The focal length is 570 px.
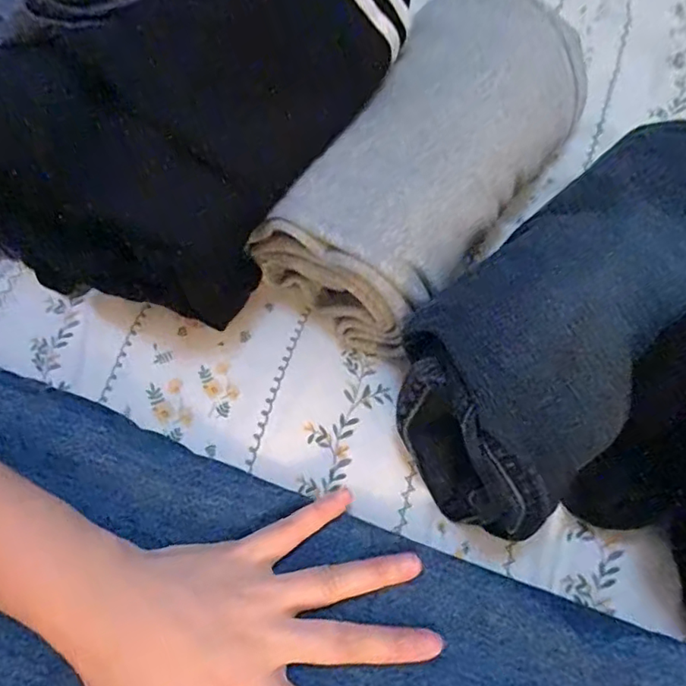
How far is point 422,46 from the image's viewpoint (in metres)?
0.395

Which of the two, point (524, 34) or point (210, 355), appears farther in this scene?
point (524, 34)

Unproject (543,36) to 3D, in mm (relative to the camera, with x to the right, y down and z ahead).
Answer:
(129, -198, 402)

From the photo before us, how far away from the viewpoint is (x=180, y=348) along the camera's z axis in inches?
13.97

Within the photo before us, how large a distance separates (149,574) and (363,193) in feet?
0.738

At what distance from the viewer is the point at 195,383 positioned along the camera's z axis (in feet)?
1.126

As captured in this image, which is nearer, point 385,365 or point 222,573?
point 222,573

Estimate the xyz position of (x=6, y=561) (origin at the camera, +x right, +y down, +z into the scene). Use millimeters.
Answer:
(-157, 102, 248)

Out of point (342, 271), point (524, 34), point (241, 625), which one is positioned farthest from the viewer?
point (524, 34)

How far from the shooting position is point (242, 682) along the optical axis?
244 millimetres

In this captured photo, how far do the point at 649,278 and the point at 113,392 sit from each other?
0.299 metres

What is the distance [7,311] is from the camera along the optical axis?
0.364 m

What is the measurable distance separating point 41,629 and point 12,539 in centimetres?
4.4

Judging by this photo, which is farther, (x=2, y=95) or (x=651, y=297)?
(x=2, y=95)

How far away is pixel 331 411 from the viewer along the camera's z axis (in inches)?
13.32

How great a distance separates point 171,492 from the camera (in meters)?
0.294

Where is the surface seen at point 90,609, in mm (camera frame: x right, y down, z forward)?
(-115, 121, 241)

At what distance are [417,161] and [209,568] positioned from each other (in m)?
0.250

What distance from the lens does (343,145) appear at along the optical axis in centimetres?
34.8

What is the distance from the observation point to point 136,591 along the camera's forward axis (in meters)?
0.248

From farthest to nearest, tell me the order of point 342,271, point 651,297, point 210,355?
point 210,355
point 342,271
point 651,297

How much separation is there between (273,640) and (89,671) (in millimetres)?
83

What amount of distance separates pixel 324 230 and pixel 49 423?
0.592 ft
